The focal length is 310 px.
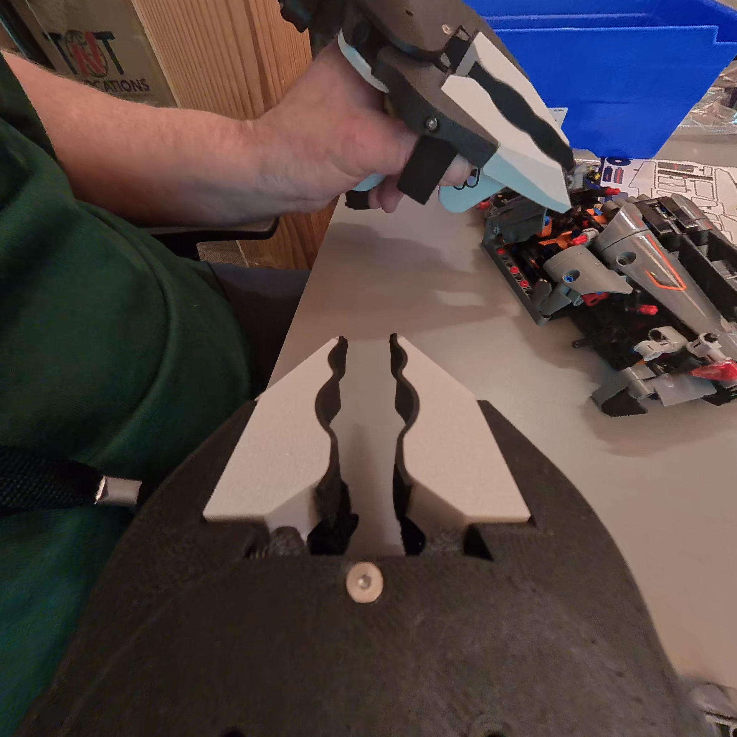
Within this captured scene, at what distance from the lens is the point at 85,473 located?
12.1 centimetres

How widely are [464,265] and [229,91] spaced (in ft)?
1.50

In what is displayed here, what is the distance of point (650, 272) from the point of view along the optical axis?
17.0 centimetres

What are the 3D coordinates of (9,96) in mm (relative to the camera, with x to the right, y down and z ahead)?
(-187, -142, 161)

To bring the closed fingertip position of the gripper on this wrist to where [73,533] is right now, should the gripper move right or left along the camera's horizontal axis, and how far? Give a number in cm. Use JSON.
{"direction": "left", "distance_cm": 11.4}

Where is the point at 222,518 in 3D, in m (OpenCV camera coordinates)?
(-0.030, 0.030, 0.062)

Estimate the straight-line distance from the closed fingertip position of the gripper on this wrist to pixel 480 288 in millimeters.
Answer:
137

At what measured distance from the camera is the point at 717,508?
0.506ft

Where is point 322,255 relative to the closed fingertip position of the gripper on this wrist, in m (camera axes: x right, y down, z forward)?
(-0.042, -0.086, 0.124)

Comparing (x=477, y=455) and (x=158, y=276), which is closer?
(x=477, y=455)

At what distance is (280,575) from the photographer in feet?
0.16

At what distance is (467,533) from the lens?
0.206 feet

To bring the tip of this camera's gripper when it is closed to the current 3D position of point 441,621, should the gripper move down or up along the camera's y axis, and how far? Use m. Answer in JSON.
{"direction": "down", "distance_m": 0.052}

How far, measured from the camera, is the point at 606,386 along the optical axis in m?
0.18

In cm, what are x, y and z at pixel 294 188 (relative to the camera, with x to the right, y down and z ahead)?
(-5.2, -12.6, 21.6)

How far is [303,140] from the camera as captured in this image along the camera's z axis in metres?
0.19

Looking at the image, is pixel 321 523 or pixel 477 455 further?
pixel 321 523

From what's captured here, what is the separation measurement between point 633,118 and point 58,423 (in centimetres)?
51.3

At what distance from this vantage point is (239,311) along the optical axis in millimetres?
306

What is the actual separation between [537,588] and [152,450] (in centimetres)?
16.4

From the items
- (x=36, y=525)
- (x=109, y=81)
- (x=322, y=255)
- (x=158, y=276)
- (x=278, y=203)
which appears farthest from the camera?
(x=109, y=81)

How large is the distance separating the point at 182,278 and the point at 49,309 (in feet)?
0.29

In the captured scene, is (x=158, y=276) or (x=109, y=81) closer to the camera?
(x=158, y=276)

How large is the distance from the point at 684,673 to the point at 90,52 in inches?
123.70

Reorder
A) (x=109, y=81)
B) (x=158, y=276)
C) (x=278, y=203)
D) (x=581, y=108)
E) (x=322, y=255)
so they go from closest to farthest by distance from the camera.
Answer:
(x=158, y=276) → (x=278, y=203) → (x=322, y=255) → (x=581, y=108) → (x=109, y=81)

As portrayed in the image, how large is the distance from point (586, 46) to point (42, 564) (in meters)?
0.50

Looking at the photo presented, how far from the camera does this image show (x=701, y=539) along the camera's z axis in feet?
0.48
